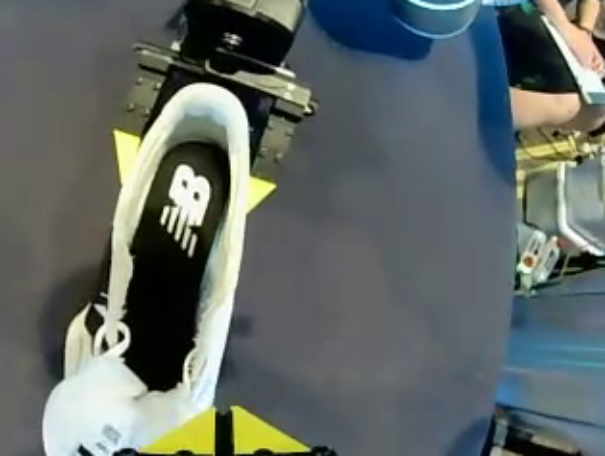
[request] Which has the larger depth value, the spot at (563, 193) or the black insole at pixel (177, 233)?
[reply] The spot at (563, 193)
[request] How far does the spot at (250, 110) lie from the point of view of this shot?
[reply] 11.2 in
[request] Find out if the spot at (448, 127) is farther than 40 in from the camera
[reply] No
